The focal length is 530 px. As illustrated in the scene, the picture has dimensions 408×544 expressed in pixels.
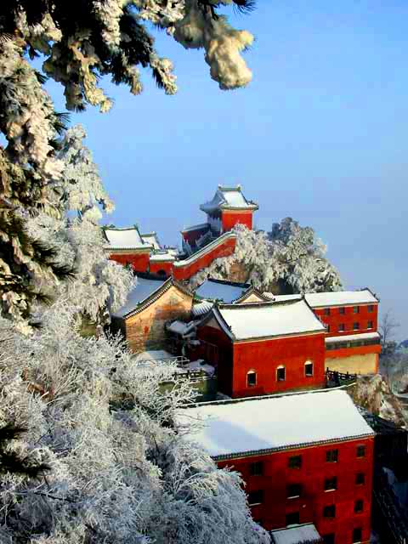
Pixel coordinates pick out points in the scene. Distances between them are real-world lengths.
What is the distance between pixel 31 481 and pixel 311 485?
45.1ft

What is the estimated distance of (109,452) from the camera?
37.5 feet

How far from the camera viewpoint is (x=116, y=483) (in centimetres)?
1054

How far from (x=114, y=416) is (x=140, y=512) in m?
3.06

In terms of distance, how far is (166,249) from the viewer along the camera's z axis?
55688mm

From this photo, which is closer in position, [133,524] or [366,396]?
[133,524]

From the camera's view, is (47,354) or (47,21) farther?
(47,354)

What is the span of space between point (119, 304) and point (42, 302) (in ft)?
83.2

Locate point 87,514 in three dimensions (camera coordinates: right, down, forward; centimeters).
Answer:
(-203, 425, 923)

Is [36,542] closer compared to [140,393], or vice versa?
[36,542]

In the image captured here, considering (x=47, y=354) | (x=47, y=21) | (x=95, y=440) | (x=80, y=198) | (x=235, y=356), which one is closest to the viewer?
(x=47, y=21)

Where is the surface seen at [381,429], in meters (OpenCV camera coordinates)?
(9.56, 8.51, 28.42)

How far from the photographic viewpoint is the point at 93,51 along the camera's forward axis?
4.65 meters

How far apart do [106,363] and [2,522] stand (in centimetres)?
557

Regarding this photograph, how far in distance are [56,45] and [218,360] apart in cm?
2167

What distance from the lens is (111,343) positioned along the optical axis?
16.9m

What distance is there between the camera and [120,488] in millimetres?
10469

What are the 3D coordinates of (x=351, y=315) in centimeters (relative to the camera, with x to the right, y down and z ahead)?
(1098, 326, 3922)

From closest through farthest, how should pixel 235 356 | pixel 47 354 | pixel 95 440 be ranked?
pixel 95 440, pixel 47 354, pixel 235 356

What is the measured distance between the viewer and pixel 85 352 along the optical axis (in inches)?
558

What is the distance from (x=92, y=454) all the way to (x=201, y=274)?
33.6 metres

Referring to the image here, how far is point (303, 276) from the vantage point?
4438 cm

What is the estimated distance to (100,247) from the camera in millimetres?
29344
